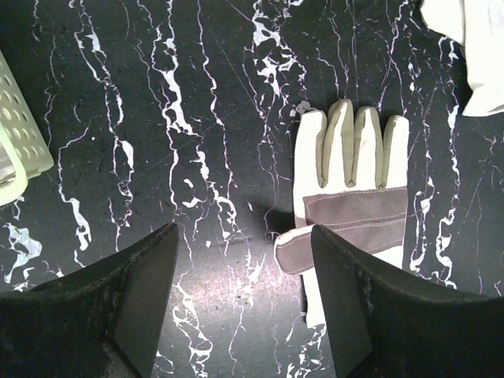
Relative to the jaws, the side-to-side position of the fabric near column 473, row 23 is 24.6 centimeters to the right.
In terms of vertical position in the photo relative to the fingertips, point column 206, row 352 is further down.
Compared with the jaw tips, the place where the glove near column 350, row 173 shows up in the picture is higher.
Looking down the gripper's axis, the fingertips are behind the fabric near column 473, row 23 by 27.4 centimeters.
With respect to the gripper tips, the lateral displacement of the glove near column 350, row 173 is 11.4 centimeters to the right.
